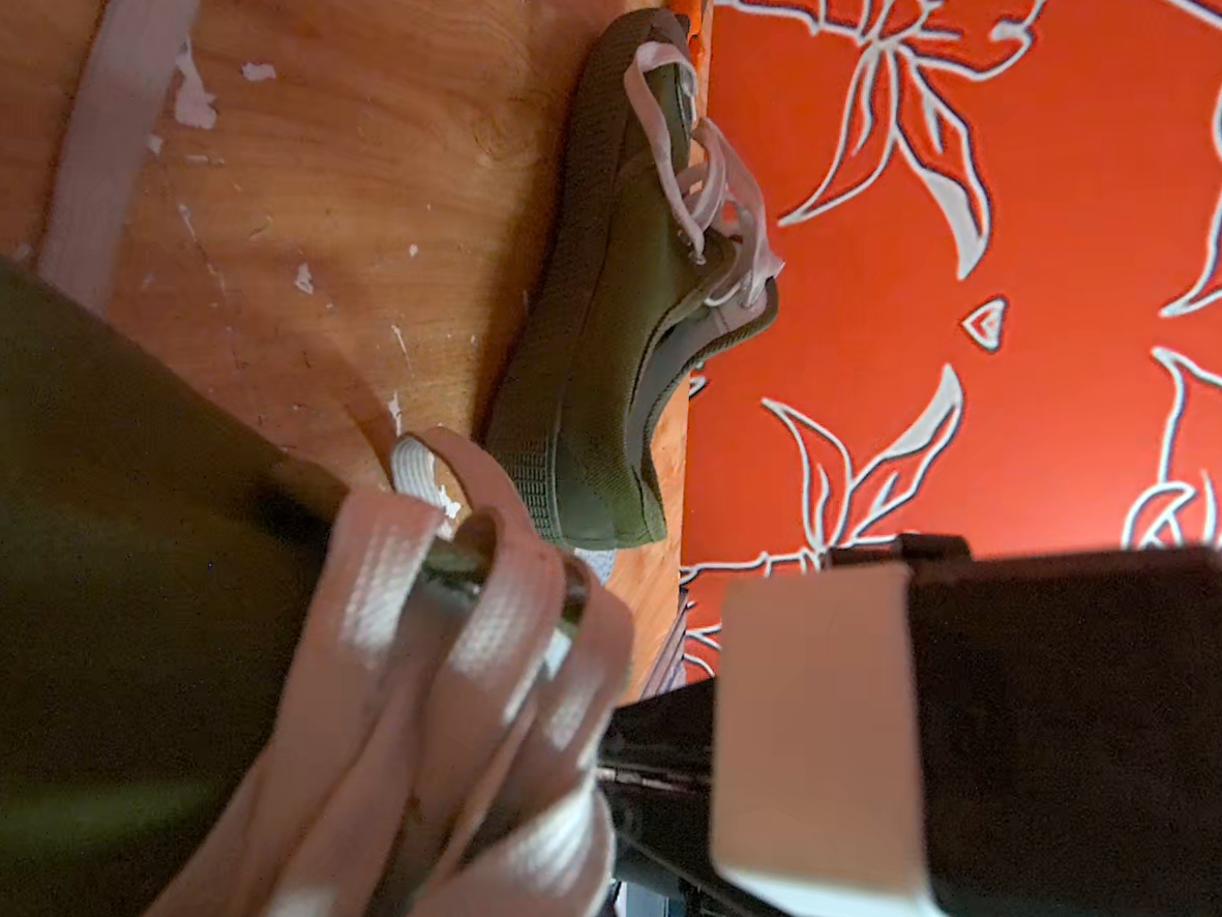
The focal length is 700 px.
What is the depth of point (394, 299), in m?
0.213
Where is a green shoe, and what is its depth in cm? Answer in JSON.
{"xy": [659, 266], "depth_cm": 28.0}
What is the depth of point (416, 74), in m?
0.211
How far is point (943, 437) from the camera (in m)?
0.662
